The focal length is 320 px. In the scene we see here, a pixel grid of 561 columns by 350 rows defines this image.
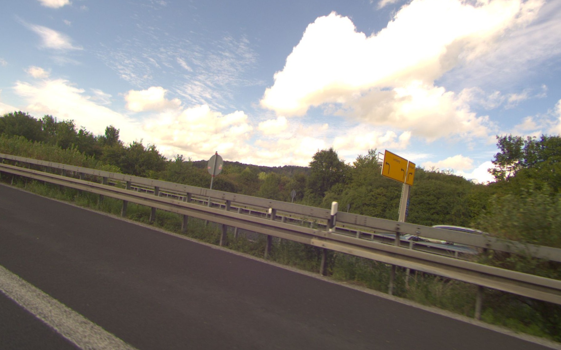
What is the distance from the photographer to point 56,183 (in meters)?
11.1

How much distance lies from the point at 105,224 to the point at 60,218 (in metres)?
1.02

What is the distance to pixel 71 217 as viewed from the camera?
7536mm

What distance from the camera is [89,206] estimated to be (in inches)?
411

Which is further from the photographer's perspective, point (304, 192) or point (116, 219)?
point (304, 192)

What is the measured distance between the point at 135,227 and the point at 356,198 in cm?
4165

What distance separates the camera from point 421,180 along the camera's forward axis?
4293 cm

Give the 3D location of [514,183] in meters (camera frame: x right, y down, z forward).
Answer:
(26.53, 0.93, 36.57)

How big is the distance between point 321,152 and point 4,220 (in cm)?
5053

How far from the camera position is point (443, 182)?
134ft

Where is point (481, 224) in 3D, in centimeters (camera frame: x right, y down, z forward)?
(334, 79, 535)

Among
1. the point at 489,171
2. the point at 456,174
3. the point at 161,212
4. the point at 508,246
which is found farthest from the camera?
the point at 456,174

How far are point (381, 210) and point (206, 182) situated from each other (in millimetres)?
23698

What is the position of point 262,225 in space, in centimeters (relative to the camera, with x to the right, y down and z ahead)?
(-39, 106, 681)

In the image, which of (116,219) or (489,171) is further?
(489,171)

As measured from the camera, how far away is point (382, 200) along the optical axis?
141ft

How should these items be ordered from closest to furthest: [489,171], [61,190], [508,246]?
[508,246], [61,190], [489,171]

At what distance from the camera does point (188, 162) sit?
41137mm

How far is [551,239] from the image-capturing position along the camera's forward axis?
485cm

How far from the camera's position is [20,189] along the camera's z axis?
40.3 ft

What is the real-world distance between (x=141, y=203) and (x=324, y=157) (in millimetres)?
46356

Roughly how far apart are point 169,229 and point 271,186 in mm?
51551

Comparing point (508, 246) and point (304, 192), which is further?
point (304, 192)
